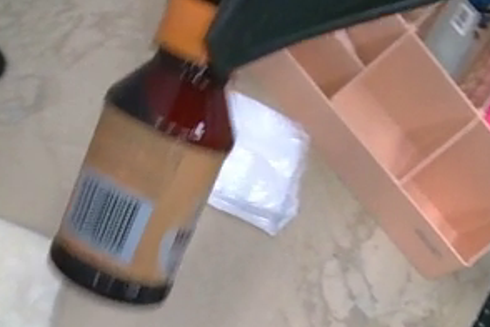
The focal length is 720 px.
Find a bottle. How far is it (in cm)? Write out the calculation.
Pixel: (162, 144)
Endpoints: (95, 291), (204, 38)
Apparent span = sqrt((204 - 95)^2 + (291 - 38)^2) = 275 px
Real span: about 8.7 cm
Distance from the camera = focal length * real span / apparent span = 720 * 8.7 / 275 = 22.8 cm
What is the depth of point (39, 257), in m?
0.41
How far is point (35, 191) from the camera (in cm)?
43.5
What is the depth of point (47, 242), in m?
0.41
